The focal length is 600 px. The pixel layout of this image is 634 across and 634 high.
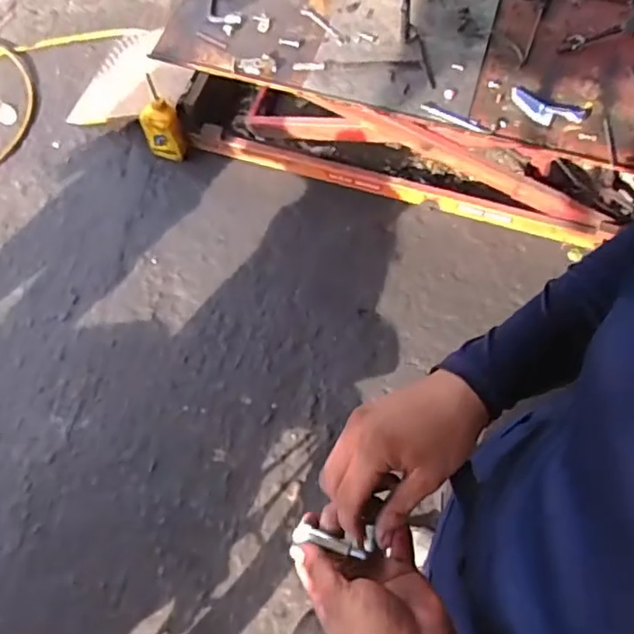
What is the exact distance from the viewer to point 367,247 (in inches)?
69.71

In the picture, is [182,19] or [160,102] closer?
[182,19]

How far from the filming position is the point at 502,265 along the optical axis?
1715 millimetres

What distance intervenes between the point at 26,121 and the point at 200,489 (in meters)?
1.298

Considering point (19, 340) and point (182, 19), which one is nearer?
point (182, 19)

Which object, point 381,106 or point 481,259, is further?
point 481,259

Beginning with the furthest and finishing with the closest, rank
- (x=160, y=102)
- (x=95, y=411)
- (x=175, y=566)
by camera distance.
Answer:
(x=160, y=102)
(x=95, y=411)
(x=175, y=566)

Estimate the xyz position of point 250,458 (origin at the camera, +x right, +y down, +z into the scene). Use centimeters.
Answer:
(-16.4, 35.1, 148.6)

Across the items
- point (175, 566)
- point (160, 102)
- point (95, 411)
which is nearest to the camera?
point (175, 566)

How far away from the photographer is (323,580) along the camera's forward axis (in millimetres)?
428

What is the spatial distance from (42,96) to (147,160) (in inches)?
16.14

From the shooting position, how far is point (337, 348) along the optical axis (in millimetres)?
1603

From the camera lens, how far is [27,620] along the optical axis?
138.9 cm

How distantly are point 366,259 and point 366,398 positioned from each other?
0.428m

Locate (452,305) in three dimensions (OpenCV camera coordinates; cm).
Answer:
(37.4, -3.1, 165.0)

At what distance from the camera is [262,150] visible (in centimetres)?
179.9

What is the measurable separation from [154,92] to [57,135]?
415 mm

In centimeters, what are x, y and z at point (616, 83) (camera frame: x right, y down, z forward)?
(73.7, -57.4, 147.1)

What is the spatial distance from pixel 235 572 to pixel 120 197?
1.154 metres

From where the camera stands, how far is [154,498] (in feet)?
4.750

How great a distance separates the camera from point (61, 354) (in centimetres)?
163.5

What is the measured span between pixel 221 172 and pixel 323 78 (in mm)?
492

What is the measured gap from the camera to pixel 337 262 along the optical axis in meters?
1.721
